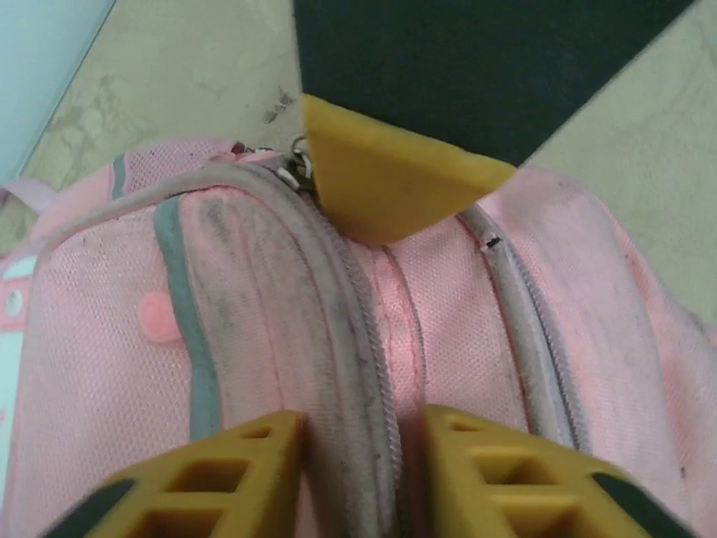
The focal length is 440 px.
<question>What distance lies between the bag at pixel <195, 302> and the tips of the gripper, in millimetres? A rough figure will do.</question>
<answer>49mm</answer>
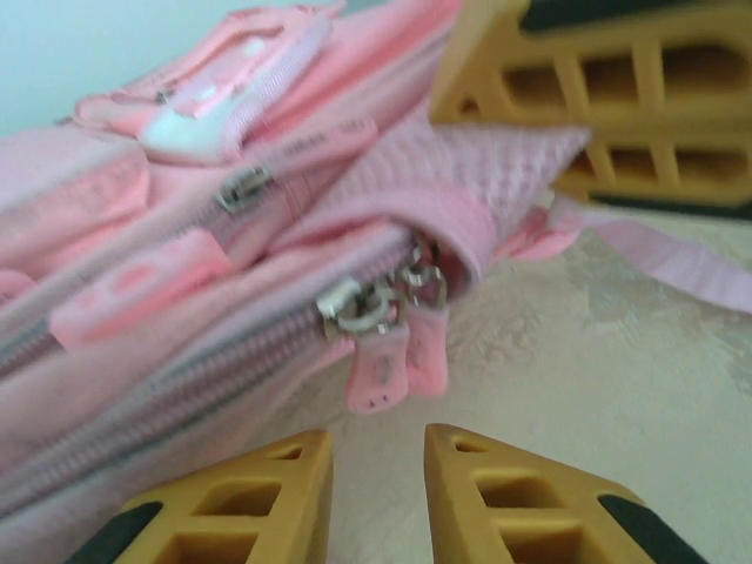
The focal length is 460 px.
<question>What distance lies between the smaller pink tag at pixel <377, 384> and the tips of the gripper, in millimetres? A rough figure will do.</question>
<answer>15mm</answer>
